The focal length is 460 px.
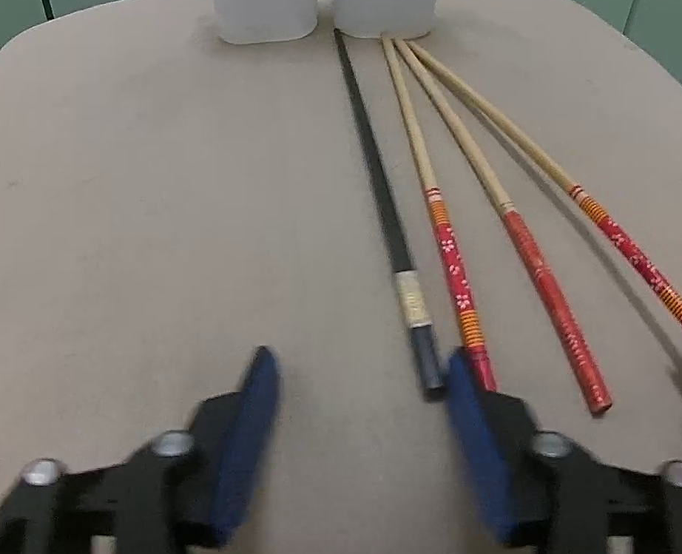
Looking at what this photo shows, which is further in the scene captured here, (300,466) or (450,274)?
(450,274)

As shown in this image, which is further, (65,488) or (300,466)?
(300,466)

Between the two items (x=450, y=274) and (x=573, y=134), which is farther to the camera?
(x=573, y=134)

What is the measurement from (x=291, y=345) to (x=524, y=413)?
6.9cm

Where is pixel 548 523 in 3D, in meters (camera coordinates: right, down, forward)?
(0.034, 0.043, 0.063)

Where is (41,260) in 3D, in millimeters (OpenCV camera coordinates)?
(-118, -5, 151)

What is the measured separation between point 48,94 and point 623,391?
334 mm

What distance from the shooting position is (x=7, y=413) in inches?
4.45

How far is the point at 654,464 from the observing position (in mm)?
102

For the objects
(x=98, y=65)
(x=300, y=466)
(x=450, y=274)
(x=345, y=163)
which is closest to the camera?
(x=300, y=466)

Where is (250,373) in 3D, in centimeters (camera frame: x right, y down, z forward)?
(-2.2, 2.4, 10.9)

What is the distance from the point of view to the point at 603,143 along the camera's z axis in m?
0.195

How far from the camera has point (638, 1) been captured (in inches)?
39.83

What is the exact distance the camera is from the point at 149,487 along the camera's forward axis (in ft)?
0.226

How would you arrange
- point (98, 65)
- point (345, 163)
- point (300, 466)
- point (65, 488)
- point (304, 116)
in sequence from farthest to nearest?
point (98, 65) > point (304, 116) > point (345, 163) > point (300, 466) > point (65, 488)

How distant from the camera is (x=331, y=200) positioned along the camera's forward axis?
167 millimetres

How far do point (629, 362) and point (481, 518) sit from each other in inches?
2.79

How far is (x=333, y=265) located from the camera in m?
0.149

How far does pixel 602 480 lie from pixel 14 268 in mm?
200

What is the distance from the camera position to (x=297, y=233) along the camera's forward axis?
0.518 feet

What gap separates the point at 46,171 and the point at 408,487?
20.6cm

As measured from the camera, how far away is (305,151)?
18.6 cm
